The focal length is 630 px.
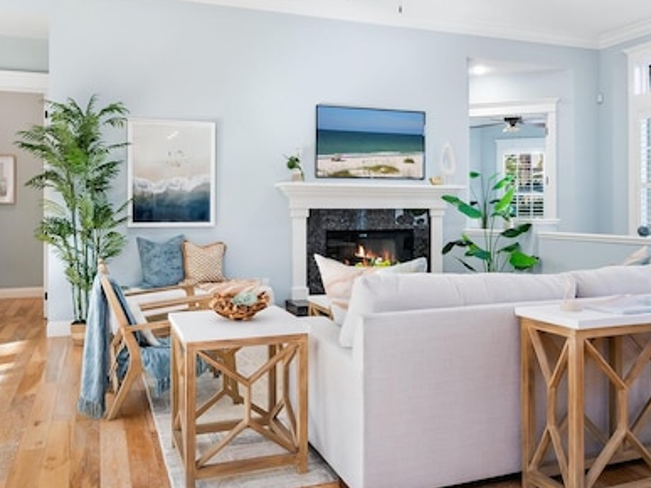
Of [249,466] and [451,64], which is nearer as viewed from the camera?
[249,466]

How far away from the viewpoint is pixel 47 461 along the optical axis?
9.78 ft

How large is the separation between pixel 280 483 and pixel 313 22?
4849 millimetres

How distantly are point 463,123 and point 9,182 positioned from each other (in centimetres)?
573

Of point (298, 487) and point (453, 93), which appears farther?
point (453, 93)

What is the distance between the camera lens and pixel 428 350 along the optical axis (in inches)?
98.2

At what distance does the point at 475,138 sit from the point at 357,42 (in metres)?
5.49

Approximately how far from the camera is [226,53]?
6.02m

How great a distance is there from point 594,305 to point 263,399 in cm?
200

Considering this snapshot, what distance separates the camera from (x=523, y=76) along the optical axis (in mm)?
7823

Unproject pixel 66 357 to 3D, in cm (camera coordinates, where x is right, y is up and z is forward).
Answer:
(-199, -86, 496)

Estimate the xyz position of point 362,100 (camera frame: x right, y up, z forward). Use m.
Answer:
(0.39, 1.52, 6.55)

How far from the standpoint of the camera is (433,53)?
682 cm

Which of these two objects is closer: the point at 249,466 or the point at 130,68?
the point at 249,466

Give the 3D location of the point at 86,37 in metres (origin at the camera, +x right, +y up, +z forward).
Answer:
(-2.15, 1.86, 5.61)

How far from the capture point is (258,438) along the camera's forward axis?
3.20 m

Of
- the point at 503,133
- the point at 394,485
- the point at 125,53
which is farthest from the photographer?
the point at 503,133

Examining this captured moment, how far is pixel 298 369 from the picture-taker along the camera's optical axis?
273 centimetres

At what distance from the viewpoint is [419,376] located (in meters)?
2.49

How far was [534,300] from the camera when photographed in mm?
2724

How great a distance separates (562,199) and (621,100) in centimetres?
133

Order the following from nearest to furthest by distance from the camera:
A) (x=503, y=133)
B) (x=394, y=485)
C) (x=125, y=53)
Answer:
(x=394, y=485) < (x=125, y=53) < (x=503, y=133)

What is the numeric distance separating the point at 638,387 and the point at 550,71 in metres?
5.60
